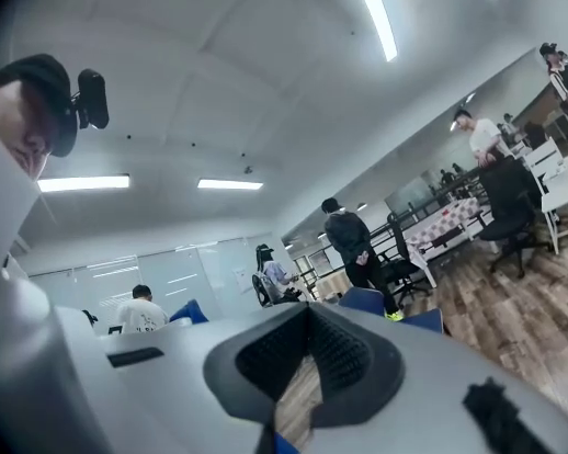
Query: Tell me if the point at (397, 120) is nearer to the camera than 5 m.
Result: yes
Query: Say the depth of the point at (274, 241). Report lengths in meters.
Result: ~4.358 m
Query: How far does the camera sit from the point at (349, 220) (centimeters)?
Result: ~177.5 cm
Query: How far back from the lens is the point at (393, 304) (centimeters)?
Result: ~153.3 cm
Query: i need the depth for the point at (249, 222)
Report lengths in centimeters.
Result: ~420.4 cm
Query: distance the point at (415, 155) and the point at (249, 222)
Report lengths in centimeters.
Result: ~558.2 cm
